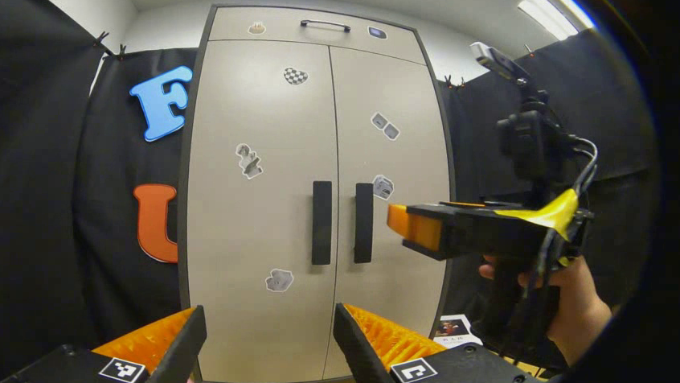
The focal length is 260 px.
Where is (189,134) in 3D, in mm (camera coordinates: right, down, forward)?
(-232, -106, 345)

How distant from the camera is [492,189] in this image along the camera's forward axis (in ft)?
3.61

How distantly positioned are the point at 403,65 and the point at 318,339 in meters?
0.65

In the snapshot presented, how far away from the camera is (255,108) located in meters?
0.39

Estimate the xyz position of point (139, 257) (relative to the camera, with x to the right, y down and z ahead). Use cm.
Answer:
(-63.0, 24.4, 61.3)

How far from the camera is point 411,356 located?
8.6 cm

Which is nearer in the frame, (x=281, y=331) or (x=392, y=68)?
(x=281, y=331)

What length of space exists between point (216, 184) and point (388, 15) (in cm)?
164.0

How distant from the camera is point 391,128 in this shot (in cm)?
46.7

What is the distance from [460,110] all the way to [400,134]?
0.94 metres

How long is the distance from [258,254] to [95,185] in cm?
71.0

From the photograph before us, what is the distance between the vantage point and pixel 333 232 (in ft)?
1.34

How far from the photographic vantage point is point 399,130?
1.548 ft

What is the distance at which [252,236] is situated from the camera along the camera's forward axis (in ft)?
1.22

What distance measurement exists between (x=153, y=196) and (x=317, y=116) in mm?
610

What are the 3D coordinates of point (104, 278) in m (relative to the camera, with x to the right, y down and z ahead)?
(-0.774, 0.346, 0.545)

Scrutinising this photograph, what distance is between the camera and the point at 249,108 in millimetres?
384

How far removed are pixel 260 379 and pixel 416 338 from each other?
0.45 meters

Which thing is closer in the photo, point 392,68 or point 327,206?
point 327,206

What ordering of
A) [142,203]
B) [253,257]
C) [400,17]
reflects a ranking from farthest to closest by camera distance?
[400,17], [142,203], [253,257]

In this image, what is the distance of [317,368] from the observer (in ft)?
1.29

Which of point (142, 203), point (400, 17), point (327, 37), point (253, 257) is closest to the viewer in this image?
point (253, 257)

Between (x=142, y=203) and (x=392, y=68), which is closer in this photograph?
(x=392, y=68)
